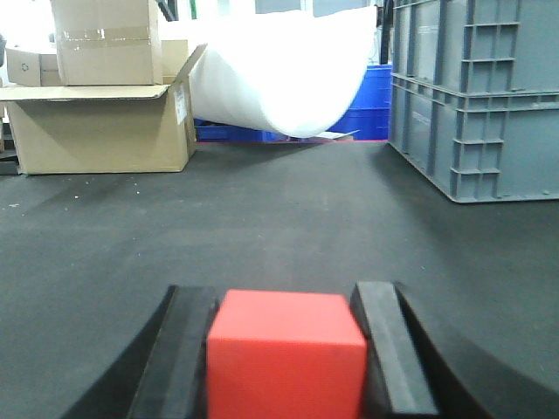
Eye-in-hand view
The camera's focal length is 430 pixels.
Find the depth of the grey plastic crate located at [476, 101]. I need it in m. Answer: 0.83 m.
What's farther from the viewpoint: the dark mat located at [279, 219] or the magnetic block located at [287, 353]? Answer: The dark mat.
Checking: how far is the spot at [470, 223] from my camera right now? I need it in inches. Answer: 32 in.
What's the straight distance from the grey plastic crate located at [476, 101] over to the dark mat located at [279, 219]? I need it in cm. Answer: 44 cm.
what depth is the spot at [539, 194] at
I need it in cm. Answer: 89 cm.
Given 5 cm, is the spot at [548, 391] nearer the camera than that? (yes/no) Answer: No.
